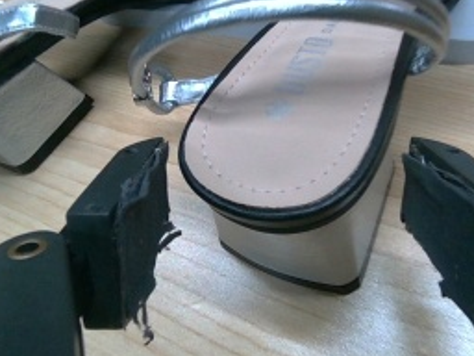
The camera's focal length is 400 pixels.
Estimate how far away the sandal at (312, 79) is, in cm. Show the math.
True size ≈ 5.7 cm
Edges: (164, 26), (397, 110)
Size in pixels = sqrt((397 - 164)^2 + (110 - 26)^2) = 248 px
Distance from the camera = focal length * true size / size in pixels = 400 * 5.7 / 248 = 9.2 cm
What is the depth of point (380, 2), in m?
0.081
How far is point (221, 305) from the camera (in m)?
0.129
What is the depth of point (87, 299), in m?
0.061
